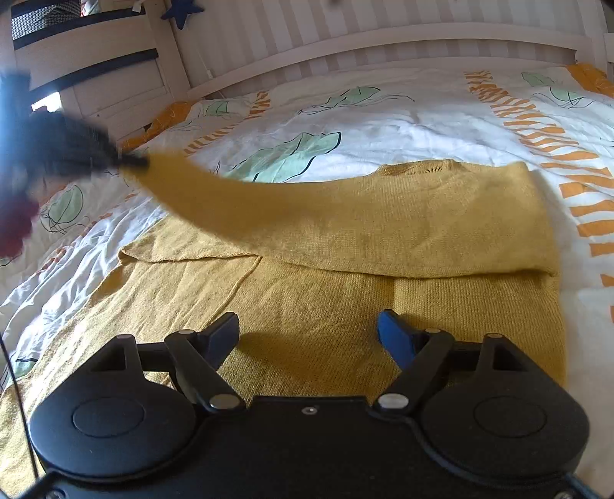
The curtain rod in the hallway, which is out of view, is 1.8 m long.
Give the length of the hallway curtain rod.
The hallway curtain rod is 1.8 m long.

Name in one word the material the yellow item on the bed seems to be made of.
Fabric

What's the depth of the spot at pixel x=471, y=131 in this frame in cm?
Approx. 33.2 cm.

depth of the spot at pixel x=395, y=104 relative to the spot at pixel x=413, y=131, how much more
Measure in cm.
Approx. 20.2 cm.

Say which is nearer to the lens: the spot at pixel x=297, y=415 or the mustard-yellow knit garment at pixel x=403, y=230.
The spot at pixel x=297, y=415.

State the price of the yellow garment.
Can't tell from the photo.

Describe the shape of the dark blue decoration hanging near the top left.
It is shaped like a star.

